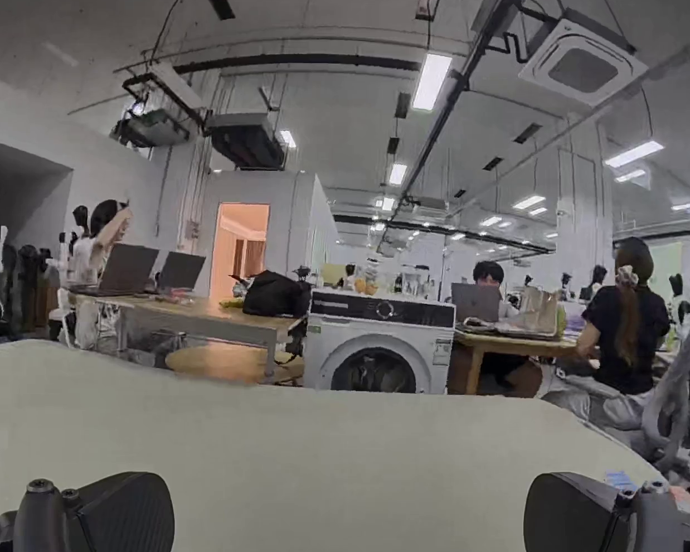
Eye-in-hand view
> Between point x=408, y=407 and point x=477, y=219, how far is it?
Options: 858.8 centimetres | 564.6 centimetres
858.8 centimetres
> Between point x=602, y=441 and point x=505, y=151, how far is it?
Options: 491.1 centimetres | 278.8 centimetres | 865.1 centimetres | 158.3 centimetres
865.1 centimetres
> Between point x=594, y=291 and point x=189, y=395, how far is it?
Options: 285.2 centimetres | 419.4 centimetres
419.4 centimetres
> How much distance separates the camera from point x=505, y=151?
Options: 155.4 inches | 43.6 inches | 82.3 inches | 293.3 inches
293.3 inches
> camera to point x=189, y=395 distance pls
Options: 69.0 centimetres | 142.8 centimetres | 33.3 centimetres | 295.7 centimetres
69.0 centimetres
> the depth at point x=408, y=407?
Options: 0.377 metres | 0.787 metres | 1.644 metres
0.787 metres
